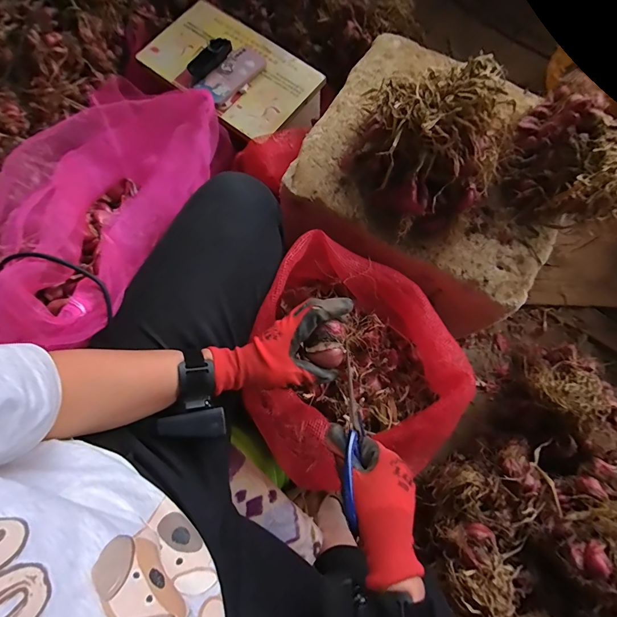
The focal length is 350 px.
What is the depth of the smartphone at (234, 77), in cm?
76.6
